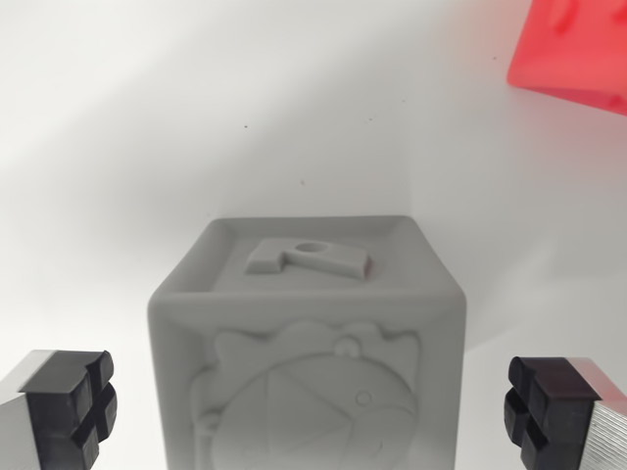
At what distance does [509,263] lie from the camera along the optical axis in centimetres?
14.0

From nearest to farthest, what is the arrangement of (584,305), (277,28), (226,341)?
(226,341) < (277,28) < (584,305)

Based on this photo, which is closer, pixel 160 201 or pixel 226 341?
pixel 226 341

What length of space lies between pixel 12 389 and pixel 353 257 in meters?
0.070

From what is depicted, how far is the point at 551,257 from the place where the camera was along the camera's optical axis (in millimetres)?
139

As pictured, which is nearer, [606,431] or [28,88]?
[606,431]

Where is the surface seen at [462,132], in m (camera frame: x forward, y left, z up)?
(0.129, -0.037, 0.027)

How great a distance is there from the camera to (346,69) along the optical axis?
124 mm

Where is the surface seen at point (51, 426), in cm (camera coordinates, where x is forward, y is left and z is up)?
(9.2, 5.0, -3.5)

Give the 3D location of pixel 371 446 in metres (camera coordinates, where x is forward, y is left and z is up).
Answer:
(0.095, -0.010, -0.040)

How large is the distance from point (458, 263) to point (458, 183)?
0.023 meters

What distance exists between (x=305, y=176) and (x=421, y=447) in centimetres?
7.1

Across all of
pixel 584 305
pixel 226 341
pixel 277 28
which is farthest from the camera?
pixel 584 305

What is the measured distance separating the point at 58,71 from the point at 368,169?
8.2 centimetres

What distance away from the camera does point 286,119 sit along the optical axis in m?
0.128

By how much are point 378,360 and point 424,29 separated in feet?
0.265

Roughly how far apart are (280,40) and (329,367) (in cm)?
8.0

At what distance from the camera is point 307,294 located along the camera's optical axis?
0.088 meters

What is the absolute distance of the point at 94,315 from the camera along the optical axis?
14.5 cm

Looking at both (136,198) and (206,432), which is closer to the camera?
(206,432)

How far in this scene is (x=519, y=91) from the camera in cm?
12.6

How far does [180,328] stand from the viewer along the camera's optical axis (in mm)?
88

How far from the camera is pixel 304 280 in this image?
0.098m
